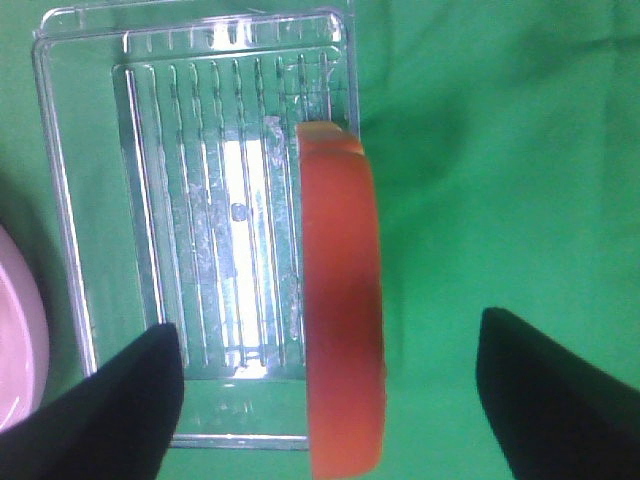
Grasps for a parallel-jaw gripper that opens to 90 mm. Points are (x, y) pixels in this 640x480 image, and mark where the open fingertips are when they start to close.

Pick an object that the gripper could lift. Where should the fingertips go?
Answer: [[46, 350], [135, 324]]

